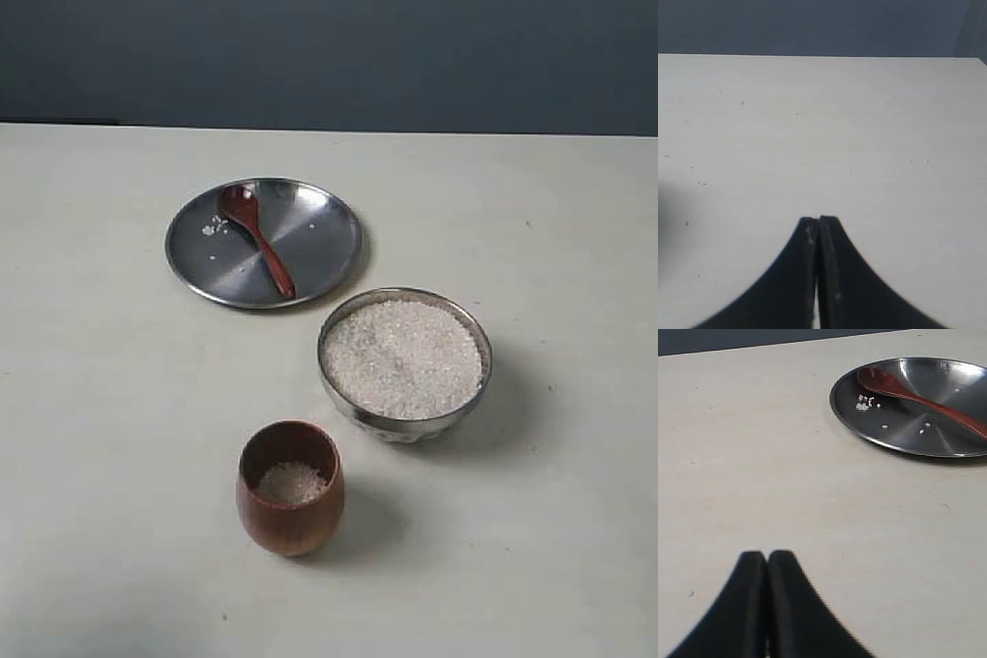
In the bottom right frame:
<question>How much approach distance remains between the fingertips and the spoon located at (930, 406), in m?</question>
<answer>0.363 m in the pointing direction.</answer>
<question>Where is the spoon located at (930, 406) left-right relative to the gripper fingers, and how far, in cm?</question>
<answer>Just about 16.4 cm right.</answer>
